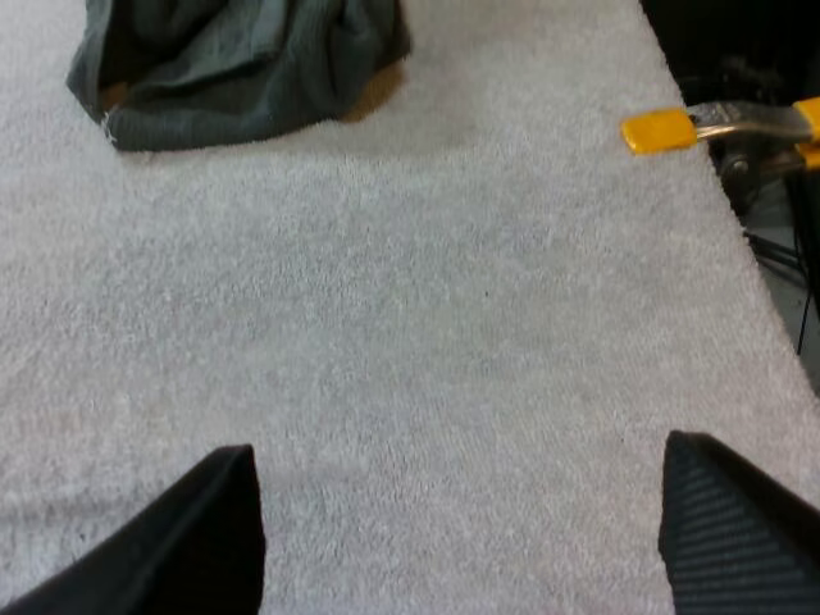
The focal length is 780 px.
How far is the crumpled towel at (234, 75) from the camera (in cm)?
42.6
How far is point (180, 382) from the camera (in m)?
0.338
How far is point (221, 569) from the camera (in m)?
0.094
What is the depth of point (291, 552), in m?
0.282
